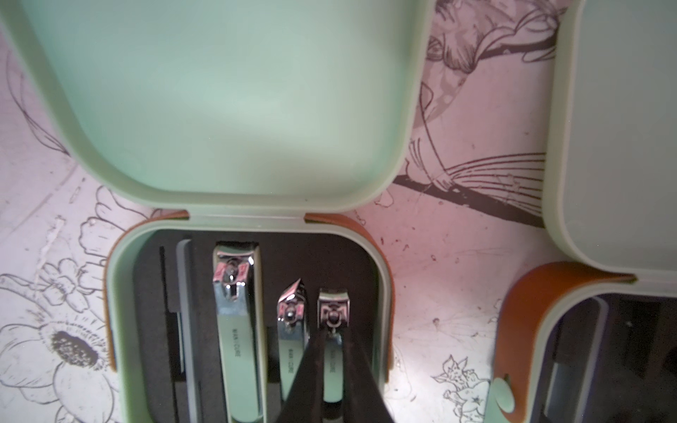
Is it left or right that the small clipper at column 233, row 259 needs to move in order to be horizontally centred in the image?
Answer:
right
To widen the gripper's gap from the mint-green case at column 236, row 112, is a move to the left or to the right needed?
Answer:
right
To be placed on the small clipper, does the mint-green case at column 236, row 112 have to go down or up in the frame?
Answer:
down
